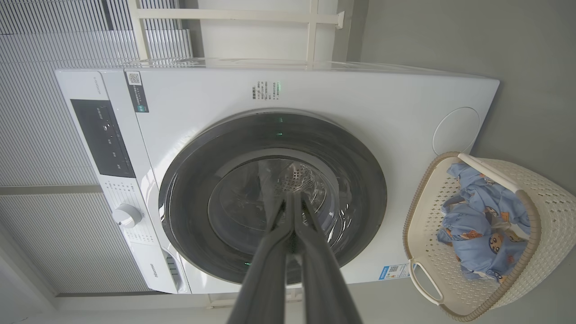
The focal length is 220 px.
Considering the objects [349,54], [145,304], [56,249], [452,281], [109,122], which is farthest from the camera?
[145,304]

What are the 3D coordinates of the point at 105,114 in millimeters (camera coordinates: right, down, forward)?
(-306, -80, 364)

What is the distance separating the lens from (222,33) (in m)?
1.069

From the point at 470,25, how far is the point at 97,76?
2.470 feet

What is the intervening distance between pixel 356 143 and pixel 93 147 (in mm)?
473

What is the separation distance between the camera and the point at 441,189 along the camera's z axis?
1.542 feet

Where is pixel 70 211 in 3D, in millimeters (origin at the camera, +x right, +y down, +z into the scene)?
(-1427, 325, 1399)

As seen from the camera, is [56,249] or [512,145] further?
[56,249]

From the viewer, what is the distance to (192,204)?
432mm

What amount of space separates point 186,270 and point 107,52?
1.100 meters

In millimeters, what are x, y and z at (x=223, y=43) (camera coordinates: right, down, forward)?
(-314, -592, 1090)

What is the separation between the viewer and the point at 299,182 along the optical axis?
51.5 cm

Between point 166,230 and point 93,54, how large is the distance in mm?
1105

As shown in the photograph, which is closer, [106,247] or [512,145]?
[512,145]

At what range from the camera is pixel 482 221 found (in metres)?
0.394

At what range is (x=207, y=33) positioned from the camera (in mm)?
1065

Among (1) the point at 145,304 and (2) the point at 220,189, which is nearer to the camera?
(2) the point at 220,189

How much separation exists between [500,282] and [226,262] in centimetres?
54.4

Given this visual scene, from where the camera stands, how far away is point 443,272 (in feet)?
1.519

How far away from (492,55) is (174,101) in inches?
24.74

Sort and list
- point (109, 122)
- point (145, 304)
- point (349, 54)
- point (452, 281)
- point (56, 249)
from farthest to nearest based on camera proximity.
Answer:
point (145, 304) > point (56, 249) > point (349, 54) > point (452, 281) > point (109, 122)

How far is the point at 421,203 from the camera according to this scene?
19.48 inches

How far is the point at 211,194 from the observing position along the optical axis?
44.3cm
